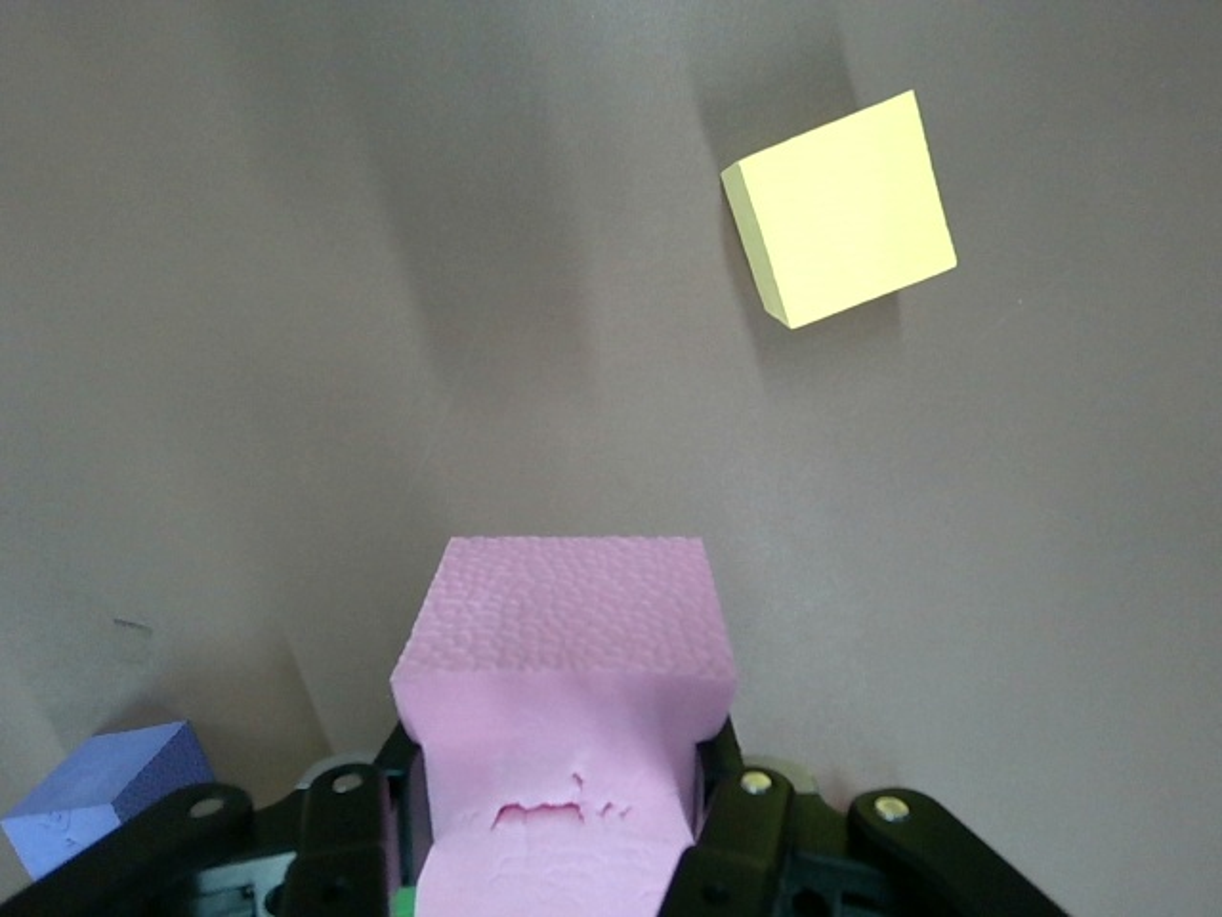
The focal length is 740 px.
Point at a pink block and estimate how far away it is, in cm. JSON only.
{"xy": [562, 679], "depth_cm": 13.9}
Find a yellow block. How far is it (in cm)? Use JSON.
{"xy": [837, 205], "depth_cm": 24.9}
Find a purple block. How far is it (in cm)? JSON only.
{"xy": [121, 772], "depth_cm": 36.0}
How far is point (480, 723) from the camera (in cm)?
14.0
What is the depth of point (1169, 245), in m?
0.308
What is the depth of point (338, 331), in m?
0.330
